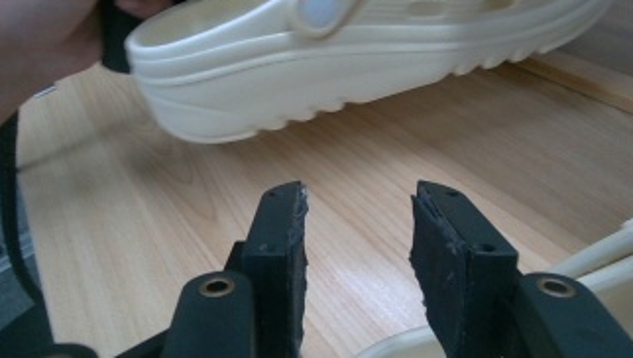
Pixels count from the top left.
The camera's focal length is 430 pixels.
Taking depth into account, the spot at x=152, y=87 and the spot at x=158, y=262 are 9.5 centimeters apart.
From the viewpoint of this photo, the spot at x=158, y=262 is 23.8 centimeters away.
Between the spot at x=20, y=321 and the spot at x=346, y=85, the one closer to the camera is the spot at x=346, y=85.
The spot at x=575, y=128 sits 24.9 centimeters from the camera.
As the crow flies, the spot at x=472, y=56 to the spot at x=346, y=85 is 7.0 centimeters.
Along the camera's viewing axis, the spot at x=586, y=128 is 24.7 centimeters out.
